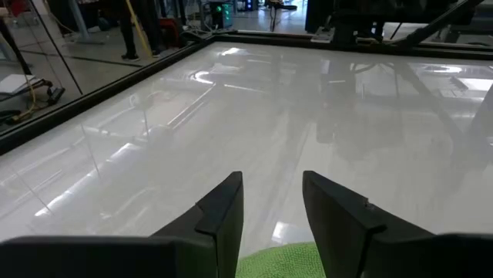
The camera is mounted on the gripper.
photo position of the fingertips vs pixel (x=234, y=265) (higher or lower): higher
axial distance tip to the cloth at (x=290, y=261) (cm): 4
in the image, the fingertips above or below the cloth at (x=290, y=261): above
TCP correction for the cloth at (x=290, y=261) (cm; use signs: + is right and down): (+2, +9)
